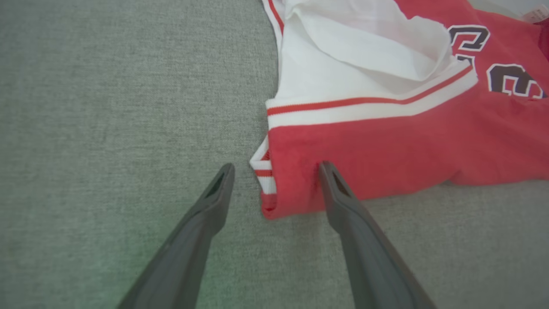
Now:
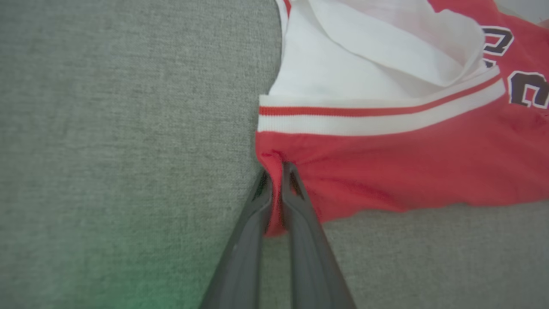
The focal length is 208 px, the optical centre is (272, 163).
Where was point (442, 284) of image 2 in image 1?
[431, 257]
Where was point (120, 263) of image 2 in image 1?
[153, 241]
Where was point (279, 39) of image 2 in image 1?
[273, 52]
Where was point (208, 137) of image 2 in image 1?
[218, 137]
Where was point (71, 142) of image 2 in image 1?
[110, 146]
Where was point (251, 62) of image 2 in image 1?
[251, 73]
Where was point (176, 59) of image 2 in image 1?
[189, 75]
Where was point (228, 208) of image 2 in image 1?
[238, 194]
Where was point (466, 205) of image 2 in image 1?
[450, 186]
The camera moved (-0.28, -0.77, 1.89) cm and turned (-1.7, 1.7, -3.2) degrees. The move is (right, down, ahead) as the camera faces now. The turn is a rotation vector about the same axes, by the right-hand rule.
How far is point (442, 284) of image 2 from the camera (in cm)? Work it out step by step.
Same point in image 1: (431, 257)
Lens distortion: too large to triangulate
Depth ~ 11.1 cm
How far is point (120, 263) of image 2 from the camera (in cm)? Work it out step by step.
Same point in image 1: (153, 241)
Lens distortion: small
Without the rotation = (153, 241) rotated by (1.7, -1.7, 3.2) degrees = (142, 228)
Shift in y = 228 - 263 = -35 px
Pixels from centre = 228 - 163 = 65 px
Depth = (focal length * move down - pixels from centre * move ahead) / shift = (208 * (-0.77) - 65 * 1.89) / (-35) = (-160.16 - 122.85) / (-35) = -283.01 / (-35) = 8.1 cm
